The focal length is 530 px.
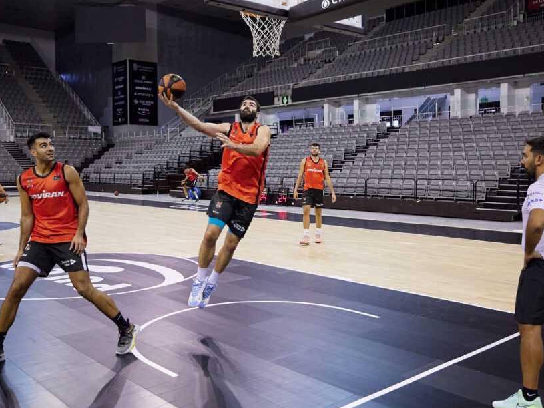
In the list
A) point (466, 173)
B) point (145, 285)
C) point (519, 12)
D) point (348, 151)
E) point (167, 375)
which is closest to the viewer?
point (167, 375)

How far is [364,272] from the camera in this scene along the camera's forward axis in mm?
7427

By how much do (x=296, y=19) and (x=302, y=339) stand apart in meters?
8.08

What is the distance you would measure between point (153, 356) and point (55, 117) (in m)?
35.7

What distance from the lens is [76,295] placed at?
6.06 meters

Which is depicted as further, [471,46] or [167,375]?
[471,46]

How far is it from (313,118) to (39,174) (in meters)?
29.8

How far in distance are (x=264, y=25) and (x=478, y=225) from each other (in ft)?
23.3

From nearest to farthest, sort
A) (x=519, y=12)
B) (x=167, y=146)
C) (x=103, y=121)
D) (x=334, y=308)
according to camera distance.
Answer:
(x=334, y=308)
(x=519, y=12)
(x=167, y=146)
(x=103, y=121)

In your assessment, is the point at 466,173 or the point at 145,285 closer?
the point at 145,285

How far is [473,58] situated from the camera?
22.6 meters

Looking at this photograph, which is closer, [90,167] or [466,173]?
[466,173]

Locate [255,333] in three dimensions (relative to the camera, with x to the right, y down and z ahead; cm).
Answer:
(-15, 113, 464)

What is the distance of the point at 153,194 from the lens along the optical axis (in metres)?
26.1

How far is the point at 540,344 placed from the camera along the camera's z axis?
311cm

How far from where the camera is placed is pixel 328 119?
27.9 meters

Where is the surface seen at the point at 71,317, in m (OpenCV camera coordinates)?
(-1.94, 1.10, 5.15)

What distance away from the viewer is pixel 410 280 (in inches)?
273

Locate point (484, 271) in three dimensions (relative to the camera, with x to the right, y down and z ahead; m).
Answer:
(2.96, 0.94, 7.46)

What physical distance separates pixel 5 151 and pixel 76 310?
28776 mm

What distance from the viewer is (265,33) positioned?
13017 millimetres

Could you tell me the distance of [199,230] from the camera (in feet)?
40.6

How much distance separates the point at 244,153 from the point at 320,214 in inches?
230
